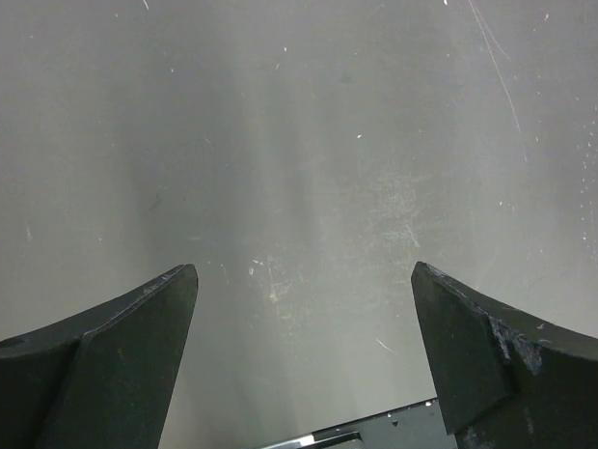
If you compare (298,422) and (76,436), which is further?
(298,422)

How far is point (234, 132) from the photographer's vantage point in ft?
1.15

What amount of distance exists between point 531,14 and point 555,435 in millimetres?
450

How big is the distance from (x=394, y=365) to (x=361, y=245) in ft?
0.43

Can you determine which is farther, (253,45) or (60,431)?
(253,45)

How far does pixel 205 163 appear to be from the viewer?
348 mm

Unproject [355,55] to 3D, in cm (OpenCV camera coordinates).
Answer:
(5.4, -16.2, 36.1)

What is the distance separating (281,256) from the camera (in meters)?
0.36

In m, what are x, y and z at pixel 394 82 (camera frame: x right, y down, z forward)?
(0.094, -0.139, 0.368)

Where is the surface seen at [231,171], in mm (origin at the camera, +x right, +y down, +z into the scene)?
(-63, -49, 352)

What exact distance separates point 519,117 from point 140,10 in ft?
1.26

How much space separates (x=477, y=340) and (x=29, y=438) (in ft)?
0.32

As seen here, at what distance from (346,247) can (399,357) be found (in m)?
0.13

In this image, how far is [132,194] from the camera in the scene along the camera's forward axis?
340mm

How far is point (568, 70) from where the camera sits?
0.39 metres

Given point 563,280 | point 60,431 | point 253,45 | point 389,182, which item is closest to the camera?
point 60,431

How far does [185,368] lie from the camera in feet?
1.18

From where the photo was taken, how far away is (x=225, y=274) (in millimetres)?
358

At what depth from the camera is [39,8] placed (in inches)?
12.51

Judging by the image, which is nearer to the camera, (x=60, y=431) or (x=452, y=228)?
(x=60, y=431)

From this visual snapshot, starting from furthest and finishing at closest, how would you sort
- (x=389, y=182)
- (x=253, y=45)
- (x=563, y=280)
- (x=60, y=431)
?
(x=563, y=280), (x=389, y=182), (x=253, y=45), (x=60, y=431)

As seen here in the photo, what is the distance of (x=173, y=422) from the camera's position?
0.36 m

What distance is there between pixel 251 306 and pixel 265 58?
0.768 ft
